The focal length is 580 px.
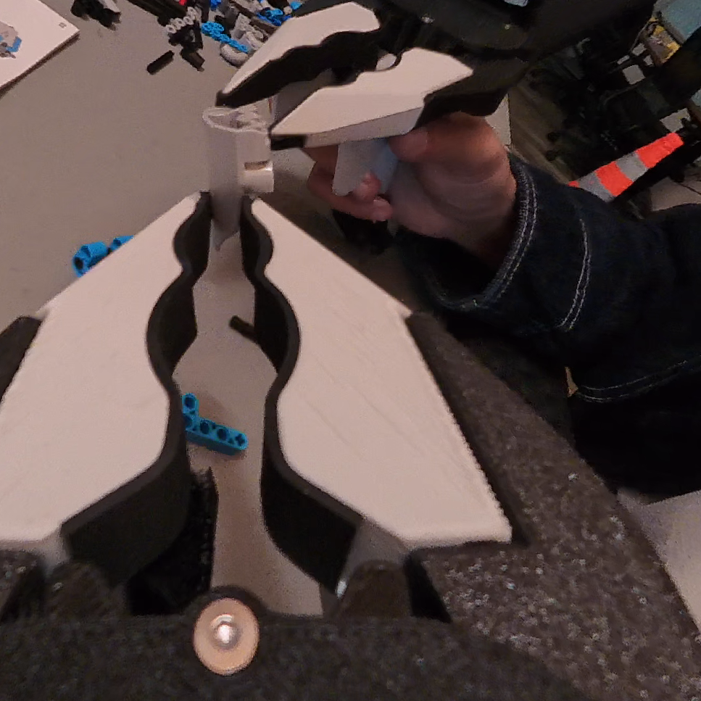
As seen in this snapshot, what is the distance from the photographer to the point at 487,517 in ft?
0.243

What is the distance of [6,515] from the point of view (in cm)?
6.3

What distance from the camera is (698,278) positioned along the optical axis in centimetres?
41.0

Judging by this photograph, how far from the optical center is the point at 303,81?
22.7 centimetres

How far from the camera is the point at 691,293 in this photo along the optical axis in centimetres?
41.1

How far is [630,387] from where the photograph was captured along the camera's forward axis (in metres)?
0.426

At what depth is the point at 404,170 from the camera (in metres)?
0.321

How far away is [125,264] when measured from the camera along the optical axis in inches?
3.89

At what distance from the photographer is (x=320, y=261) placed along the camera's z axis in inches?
4.26
